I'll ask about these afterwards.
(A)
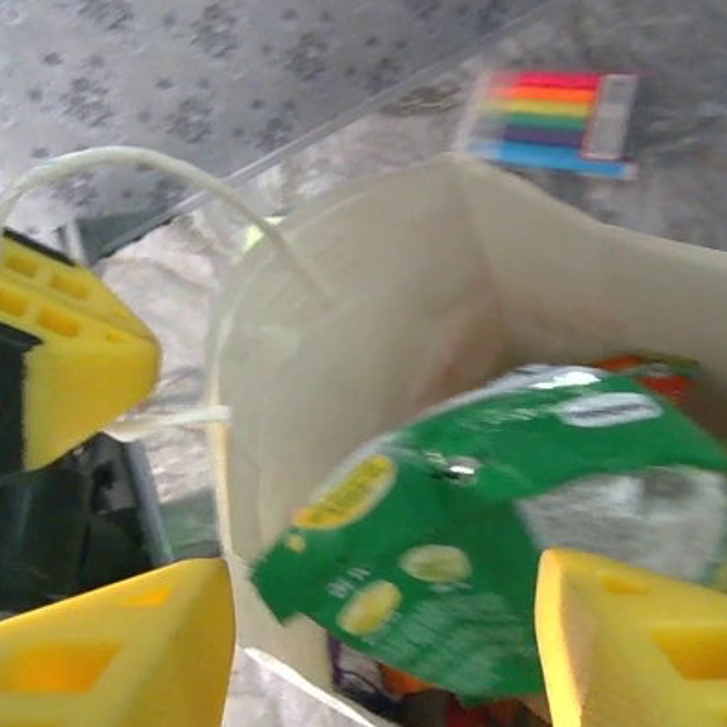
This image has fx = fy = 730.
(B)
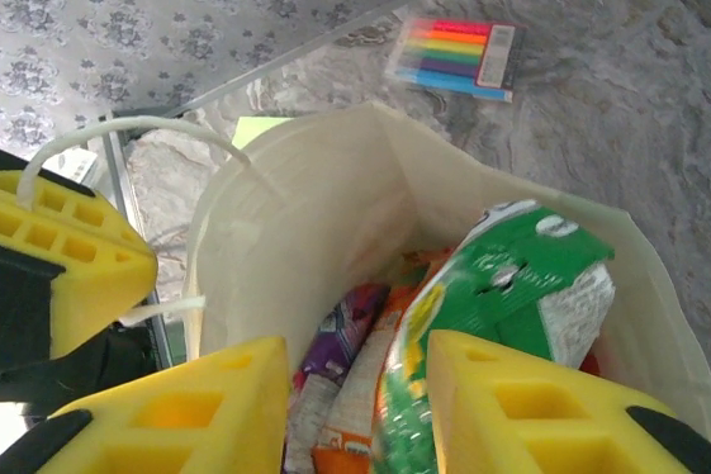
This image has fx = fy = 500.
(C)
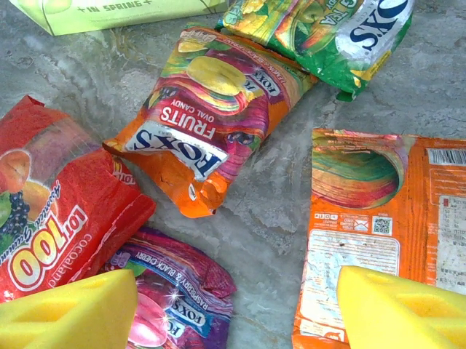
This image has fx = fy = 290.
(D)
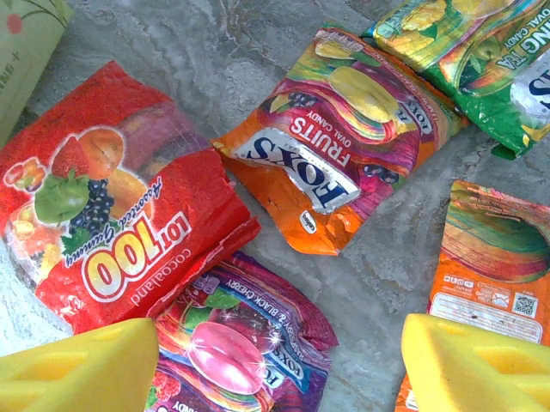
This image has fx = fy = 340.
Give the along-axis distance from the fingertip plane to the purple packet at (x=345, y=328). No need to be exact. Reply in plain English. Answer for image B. Close to 18 cm.
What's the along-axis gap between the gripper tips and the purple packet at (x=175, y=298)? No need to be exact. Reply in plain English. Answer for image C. 7 cm forward.
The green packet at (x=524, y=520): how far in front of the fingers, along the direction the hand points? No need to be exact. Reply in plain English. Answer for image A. Something like 8 cm.
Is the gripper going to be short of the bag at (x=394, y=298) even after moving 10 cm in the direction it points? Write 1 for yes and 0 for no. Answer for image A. 1
